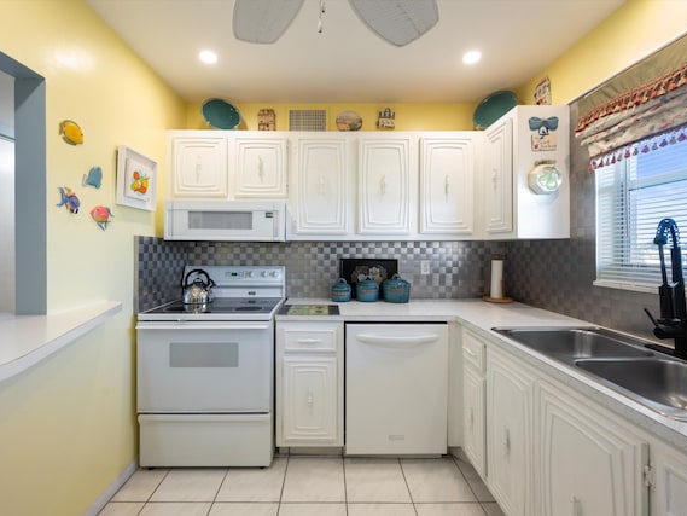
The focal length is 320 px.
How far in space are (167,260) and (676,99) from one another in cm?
282

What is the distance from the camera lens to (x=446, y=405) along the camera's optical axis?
79.2 inches

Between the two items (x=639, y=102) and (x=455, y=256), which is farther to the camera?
(x=455, y=256)

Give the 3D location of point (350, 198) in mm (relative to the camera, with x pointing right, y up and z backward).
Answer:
(45, 433, -2354)

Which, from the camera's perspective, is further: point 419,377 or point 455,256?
point 455,256

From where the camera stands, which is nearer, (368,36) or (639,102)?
(639,102)

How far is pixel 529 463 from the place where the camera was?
4.30 ft

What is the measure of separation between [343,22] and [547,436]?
2.09 meters

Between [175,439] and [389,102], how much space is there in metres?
2.80

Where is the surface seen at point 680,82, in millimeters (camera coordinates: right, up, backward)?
(1277, 667, -1292)

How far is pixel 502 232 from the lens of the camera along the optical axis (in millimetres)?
2085

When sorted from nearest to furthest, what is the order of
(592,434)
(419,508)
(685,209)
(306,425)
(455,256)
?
1. (592,434)
2. (685,209)
3. (419,508)
4. (306,425)
5. (455,256)

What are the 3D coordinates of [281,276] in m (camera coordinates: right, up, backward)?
(-0.50, -0.15, -2.55)

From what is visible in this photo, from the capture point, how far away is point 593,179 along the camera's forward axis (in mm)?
1810

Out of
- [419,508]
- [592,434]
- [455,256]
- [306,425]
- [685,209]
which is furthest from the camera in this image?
[455,256]

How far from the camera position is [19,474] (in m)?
1.13

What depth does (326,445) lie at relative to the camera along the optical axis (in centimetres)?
199

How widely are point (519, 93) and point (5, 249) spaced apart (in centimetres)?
422

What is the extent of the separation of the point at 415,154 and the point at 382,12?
1.37 meters

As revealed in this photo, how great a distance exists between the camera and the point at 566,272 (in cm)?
200

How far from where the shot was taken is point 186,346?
73.3 inches

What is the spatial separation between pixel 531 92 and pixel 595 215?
106 centimetres

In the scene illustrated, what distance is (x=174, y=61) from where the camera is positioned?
6.51ft
